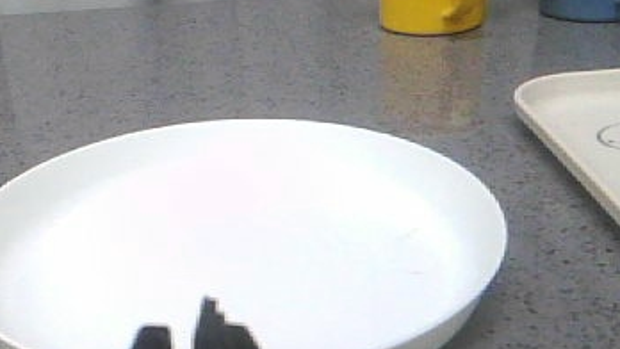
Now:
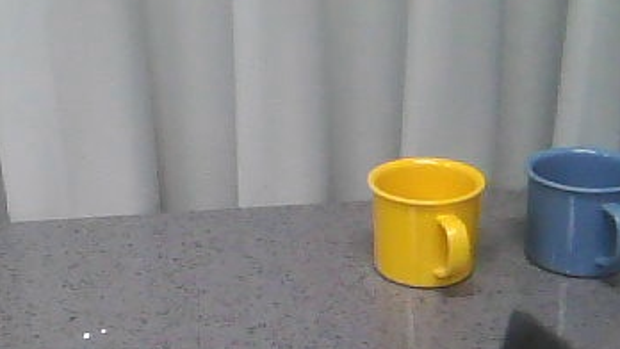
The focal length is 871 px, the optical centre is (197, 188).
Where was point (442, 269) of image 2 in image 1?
[451, 7]
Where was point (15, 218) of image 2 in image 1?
[0, 12]
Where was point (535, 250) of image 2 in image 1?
[550, 2]
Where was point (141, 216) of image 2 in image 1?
[134, 8]
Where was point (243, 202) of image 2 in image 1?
out of view
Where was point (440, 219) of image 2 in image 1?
out of view
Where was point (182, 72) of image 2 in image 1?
out of view
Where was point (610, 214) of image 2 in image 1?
out of view
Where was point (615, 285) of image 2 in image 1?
out of view
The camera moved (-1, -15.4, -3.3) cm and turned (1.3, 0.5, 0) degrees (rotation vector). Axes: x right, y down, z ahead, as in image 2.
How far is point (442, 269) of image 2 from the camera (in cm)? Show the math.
In image 1: (451, 7)
Lens distortion: small
Corrected for the turn = (451, 7) rotated by (-1.3, -0.5, 0) degrees = (442, 28)
Disparity in y = 28 - 269 = -241 px
Pixels from centre = 28 - 188 = -160 px
Depth = (focal length × move down - pixels from centre × move ahead) / disparity = (871 × (-15.4) - (-160) × (-3.3)) / (-241) = (-13413.4 - 528) / (-241) = -13941.4 / (-241) = 57.8 cm
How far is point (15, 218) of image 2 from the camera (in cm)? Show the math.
In image 1: (0, 12)
Lens distortion: small
Corrected for the turn = (0, 12) rotated by (-1.3, -0.5, 0) degrees = (-7, 32)
Disparity in y = 32 - 218 = -186 px
Pixels from centre = 32 - 188 = -156 px
Depth = (focal length × move down - pixels from centre × move ahead) / disparity = (871 × (-15.4) - (-156) × (-3.3)) / (-186) = (-13413.4 - 514.8) / (-186) = -13928.2 / (-186) = 74.9 cm
